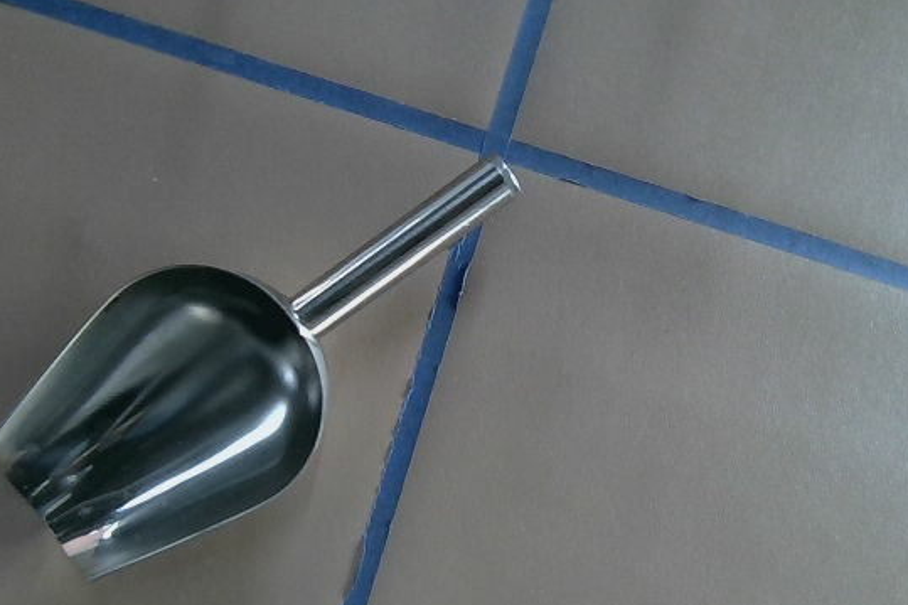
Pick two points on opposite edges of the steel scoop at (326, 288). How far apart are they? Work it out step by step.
Actual size ≈ 22.9 cm
Opposite edges: (40, 518), (487, 160)
Size in pixels = sqrt((487 - 40)^2 + (518 - 160)^2) = 573 px
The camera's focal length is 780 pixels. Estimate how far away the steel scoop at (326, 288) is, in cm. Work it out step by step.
Depth = focal length * actual size / size in pixels = 780 * 22.9 / 573 = 31.2 cm
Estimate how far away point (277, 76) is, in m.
0.328
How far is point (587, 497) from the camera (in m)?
0.345
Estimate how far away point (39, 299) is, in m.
0.329
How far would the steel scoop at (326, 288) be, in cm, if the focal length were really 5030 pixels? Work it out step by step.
Depth = focal length * actual size / size in pixels = 5030 * 22.9 / 573 = 201.0 cm
